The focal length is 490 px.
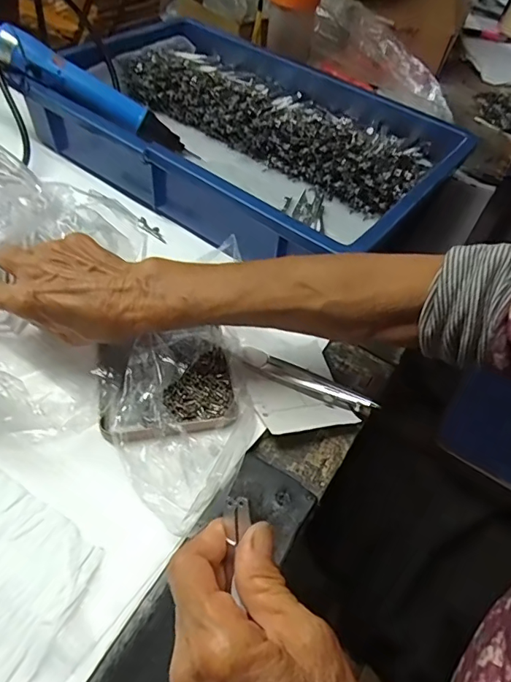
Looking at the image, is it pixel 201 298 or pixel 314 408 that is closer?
pixel 201 298

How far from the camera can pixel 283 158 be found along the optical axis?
0.559m

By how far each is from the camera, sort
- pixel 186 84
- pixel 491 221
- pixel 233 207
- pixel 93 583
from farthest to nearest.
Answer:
pixel 491 221 → pixel 186 84 → pixel 233 207 → pixel 93 583

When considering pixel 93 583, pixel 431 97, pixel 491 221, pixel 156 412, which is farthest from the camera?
pixel 491 221

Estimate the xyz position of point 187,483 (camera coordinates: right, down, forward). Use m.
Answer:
(-0.042, 0.087, 0.299)

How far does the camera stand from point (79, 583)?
10.43 inches

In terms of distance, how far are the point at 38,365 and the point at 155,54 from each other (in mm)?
471

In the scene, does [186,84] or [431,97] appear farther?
[431,97]

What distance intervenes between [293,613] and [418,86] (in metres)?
0.706

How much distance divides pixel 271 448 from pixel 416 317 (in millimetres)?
134

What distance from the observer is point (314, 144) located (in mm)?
528

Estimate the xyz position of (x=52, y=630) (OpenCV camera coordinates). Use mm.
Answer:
(-104, 148, 249)

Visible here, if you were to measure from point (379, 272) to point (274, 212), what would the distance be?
0.124 metres

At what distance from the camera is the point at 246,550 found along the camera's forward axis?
212mm

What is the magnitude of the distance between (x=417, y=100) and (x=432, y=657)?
25.34 inches

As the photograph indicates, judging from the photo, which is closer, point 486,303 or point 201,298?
point 486,303

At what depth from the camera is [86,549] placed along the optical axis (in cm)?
27.9

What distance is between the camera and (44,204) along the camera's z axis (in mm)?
412

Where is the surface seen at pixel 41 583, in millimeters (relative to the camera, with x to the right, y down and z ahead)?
(-113, 129, 258)

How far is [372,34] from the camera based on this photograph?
0.657 meters

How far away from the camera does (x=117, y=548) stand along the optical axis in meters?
0.282

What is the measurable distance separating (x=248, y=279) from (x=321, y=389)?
0.350 feet

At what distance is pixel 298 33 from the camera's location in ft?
2.394
